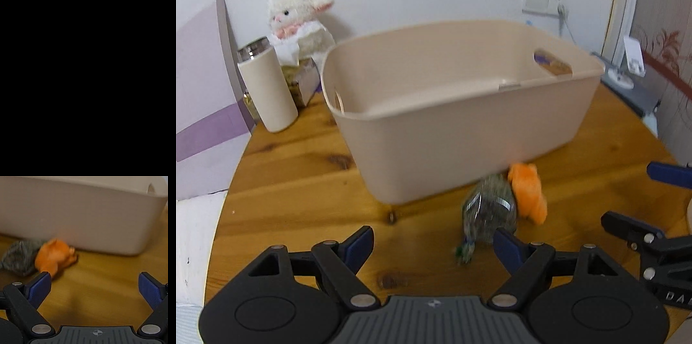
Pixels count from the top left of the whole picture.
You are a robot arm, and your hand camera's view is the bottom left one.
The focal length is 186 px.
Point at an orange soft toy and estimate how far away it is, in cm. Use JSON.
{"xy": [56, 255], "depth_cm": 23.4}
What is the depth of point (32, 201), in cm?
23.0
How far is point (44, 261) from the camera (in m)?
0.225
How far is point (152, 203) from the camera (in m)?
0.226
